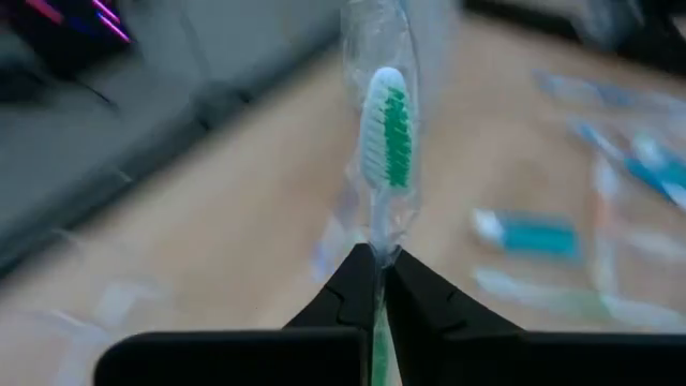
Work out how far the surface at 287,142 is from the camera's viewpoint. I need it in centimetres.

43

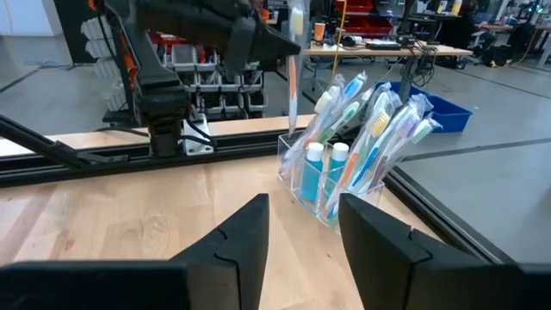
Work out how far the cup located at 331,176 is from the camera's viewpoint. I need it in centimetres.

39

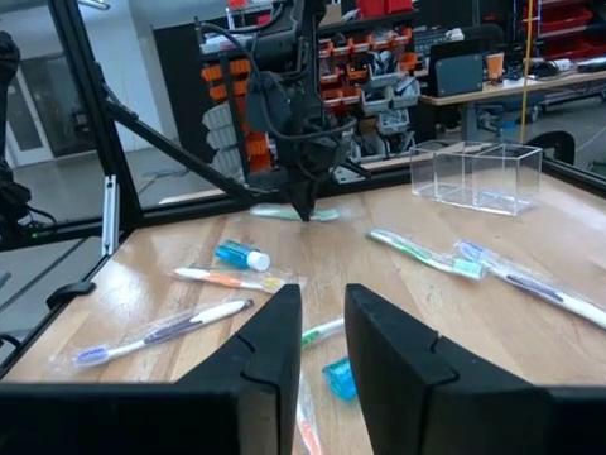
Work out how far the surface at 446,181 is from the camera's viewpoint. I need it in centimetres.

63

